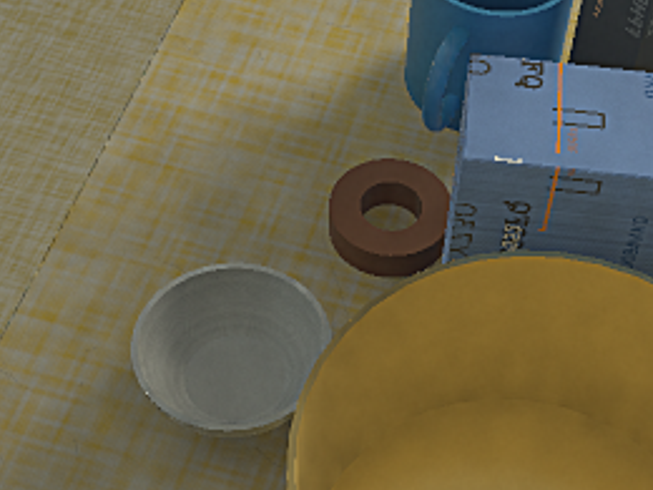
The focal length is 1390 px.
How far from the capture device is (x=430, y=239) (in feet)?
2.298

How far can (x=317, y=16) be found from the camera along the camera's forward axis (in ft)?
2.696

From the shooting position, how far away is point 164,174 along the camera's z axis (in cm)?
74.8

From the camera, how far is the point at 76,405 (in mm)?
663

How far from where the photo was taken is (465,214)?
583 mm

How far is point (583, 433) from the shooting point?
65.1cm

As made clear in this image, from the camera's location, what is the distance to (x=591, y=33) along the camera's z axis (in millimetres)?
709

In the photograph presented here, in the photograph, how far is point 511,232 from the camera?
0.589 meters
